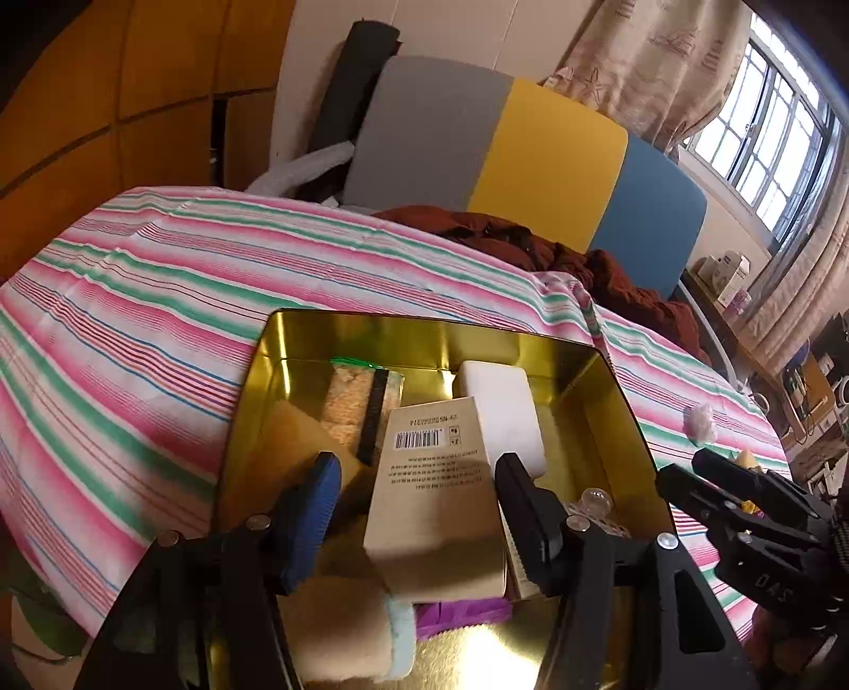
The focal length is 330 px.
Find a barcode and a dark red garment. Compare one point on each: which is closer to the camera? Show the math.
Barcode: at (429, 437), depth ~ 15.4 cm
Dark red garment: at (499, 238), depth ~ 62.4 cm
Compare the depths: 15.4 < 62.4
Answer: barcode
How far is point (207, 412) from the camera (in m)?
0.199
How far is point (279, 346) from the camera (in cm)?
22.2
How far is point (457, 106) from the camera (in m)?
0.680
